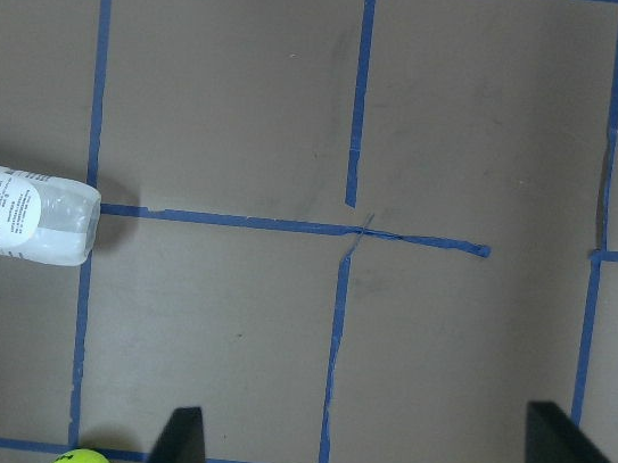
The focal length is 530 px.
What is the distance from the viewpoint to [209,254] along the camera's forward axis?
1.652 feet

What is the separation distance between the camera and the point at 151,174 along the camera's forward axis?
1.639ft

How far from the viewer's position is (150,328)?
0.510m

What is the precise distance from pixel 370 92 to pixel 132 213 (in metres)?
0.250

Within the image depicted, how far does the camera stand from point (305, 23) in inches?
19.11

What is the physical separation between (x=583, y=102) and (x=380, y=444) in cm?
37.6

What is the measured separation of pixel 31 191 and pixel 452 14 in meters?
0.400

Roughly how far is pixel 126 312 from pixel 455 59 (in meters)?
0.390

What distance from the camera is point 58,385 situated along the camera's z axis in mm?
517

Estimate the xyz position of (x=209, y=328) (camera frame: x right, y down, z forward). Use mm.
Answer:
(-95, 93, 509)

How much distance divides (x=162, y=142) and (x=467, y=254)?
0.305 meters

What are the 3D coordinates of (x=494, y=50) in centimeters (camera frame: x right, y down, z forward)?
(17.2, -16.7, 48.3)

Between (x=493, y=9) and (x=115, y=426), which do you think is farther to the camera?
(x=115, y=426)

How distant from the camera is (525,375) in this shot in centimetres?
50.4

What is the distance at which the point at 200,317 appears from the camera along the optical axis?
0.508 metres

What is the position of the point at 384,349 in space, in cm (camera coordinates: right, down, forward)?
(7.2, 11.3, 50.6)

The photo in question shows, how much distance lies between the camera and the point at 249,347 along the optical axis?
509 millimetres

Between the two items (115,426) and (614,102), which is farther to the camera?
(115,426)

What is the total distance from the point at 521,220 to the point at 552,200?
1.33 inches

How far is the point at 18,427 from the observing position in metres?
0.521
